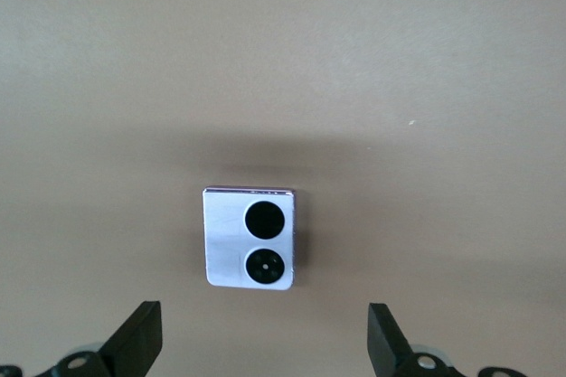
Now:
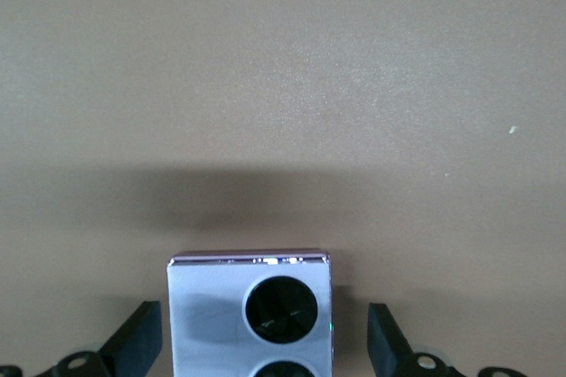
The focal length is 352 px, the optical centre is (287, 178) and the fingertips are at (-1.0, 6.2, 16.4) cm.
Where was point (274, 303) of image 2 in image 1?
[260, 216]
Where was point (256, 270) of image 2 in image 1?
[251, 197]
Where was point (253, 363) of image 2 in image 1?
[248, 249]
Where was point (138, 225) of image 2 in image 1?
[187, 169]
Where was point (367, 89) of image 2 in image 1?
[322, 82]
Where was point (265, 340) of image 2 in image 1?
[255, 236]
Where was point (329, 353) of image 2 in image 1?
[291, 246]
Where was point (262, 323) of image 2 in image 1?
[254, 227]
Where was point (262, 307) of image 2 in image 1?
[254, 218]
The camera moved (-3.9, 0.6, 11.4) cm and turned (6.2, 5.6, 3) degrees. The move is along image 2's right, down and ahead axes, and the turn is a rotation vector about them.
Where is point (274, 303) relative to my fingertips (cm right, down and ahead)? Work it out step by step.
Same point in image 1: (260, 216)
Lens distortion: small
Corrected for the turn = (260, 216) rotated by (-6.2, -5.6, -3) degrees = (227, 258)
Parallax in x = 227 - 274 = -47 px
Pixels from centre = 227 - 287 = -60 px
Depth = (focal length · move right - pixels from centre · move ahead) / parallax = (352 · (-3.9) - (-60) · 11.4) / (-47) = (-1372.8 - (-684)) / (-47) = -688.8 / (-47) = 14.7 cm
Right of the camera = (x - centre x) · depth / focal length = (274 - 287) · 14.7 / 352 = -0.5 cm
Down from the camera = (y - centre y) · depth / focal length = (303 - 178) · 14.7 / 352 = 5.2 cm
From the fingertips = (right, down, depth) - fingertips = (-0.5, 5.2, 14.7) - (-1.0, 6.2, 16.4) = (0.5, -1.0, -1.7) cm
Would the fingertips close on that exact spot? maybe
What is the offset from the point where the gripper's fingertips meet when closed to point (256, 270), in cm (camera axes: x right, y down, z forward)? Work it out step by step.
Same point in image 1: (251, 197)
Lens distortion: small
Corrected for the turn = (251, 197) rotated by (-6.2, -5.6, -3) degrees = (217, 239)
Parallax in x = 217 - 256 = -39 px
Pixels from centre = 217 - 287 = -70 px
Depth = (focal length · move right - pixels from centre · move ahead) / parallax = (352 · (-3.9) - (-70) · 11.4) / (-39) = (-1372.8 - (-798)) / (-39) = -574.8 / (-39) = 14.7 cm
Right of the camera = (x - centre x) · depth / focal length = (256 - 287) · 14.7 / 352 = -1.3 cm
Down from the camera = (y - centre y) · depth / focal length = (270 - 178) · 14.7 / 352 = 3.8 cm
From the fingertips = (right, down, depth) - fingertips = (-1.3, 3.8, 14.7) - (-1.0, 6.2, 16.4) = (-0.3, -2.4, -1.7) cm
Would the fingertips close on that exact spot? no
